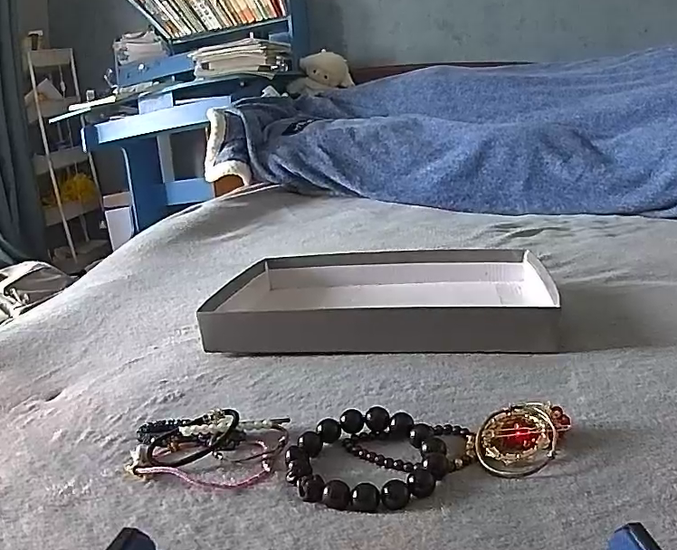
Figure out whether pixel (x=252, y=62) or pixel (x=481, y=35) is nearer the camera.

pixel (x=252, y=62)

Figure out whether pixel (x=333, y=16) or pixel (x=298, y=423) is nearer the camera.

pixel (x=298, y=423)

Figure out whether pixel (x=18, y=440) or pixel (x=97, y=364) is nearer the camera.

pixel (x=18, y=440)

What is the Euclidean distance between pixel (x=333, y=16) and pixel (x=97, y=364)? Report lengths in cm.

180.7

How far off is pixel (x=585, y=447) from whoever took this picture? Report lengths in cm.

28.2

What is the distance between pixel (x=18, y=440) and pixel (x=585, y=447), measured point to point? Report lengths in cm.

38.7

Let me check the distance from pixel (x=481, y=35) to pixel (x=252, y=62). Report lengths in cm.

82.6

